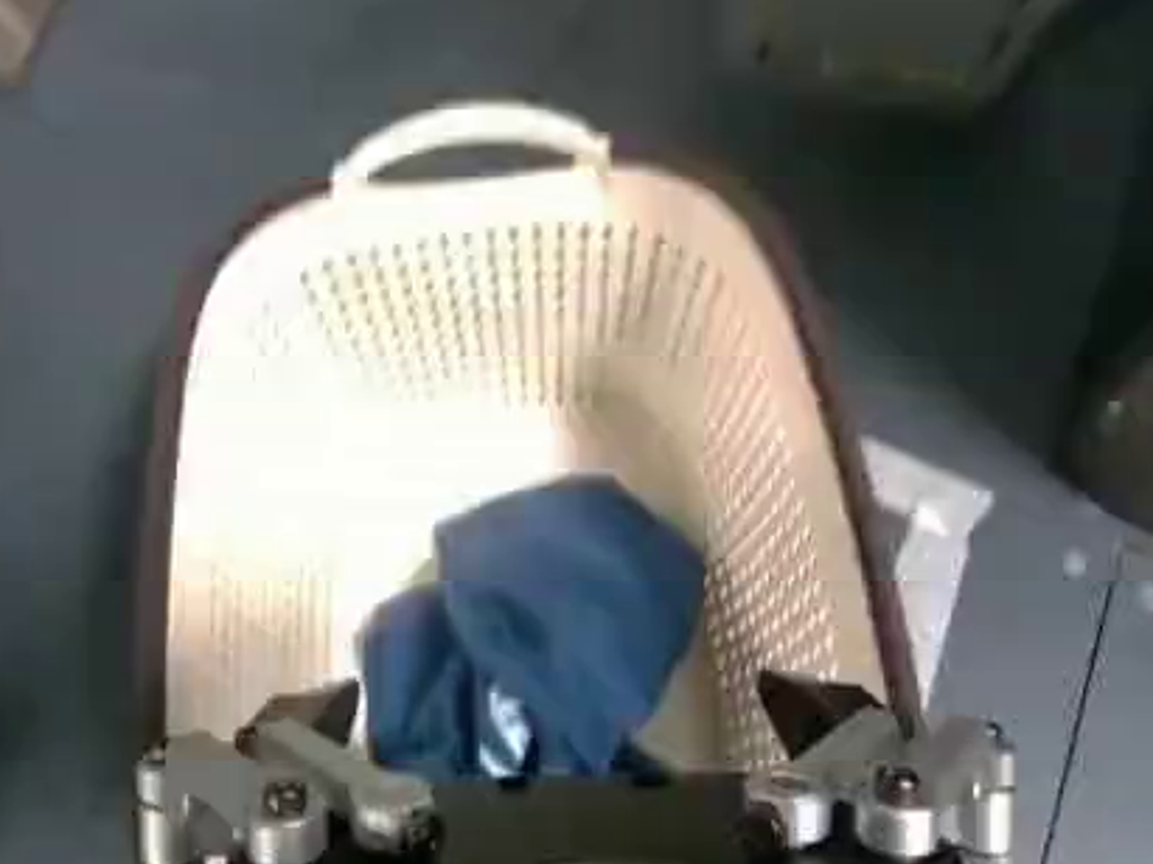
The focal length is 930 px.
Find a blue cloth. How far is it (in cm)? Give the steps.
Pixel: (520, 657)
Edge pixels: (368, 633), (693, 621)
Span in the image = sqrt((693 - 368)^2 + (633 - 621)^2) = 325 px
Real span ≈ 19.3 cm
Depth = focal length * real span / span in the image = 930 * 19.3 / 325 = 55.2 cm
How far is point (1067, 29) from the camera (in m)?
0.824
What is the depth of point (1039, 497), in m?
0.632
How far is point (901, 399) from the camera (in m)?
0.670
